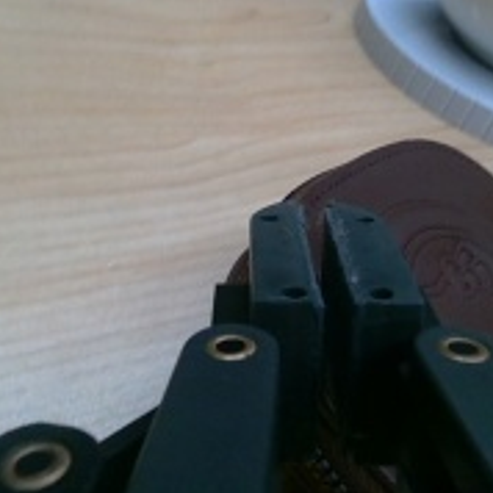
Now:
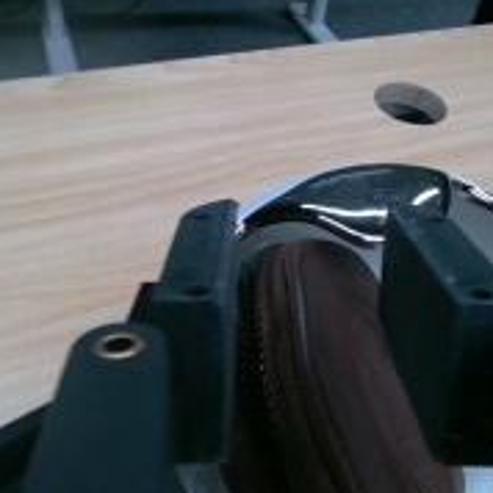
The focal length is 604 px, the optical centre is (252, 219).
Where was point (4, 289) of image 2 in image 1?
out of view
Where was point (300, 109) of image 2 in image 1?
out of view
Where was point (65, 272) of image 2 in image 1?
out of view
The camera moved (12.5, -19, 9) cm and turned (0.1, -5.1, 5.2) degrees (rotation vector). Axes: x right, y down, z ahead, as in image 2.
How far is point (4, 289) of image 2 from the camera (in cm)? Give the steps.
In image 1: out of view, so can't triangulate
Depth by eye ≈ 26.2 cm
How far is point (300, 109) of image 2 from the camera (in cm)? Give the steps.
In image 1: out of view, so can't triangulate
Depth by eye ≈ 38.6 cm
